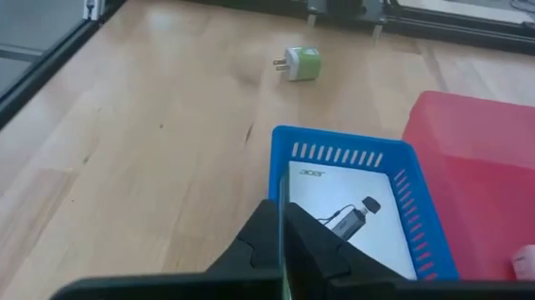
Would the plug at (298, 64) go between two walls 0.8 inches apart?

No

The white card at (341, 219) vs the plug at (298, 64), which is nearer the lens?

The white card

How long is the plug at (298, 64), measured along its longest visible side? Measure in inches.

2.3 inches

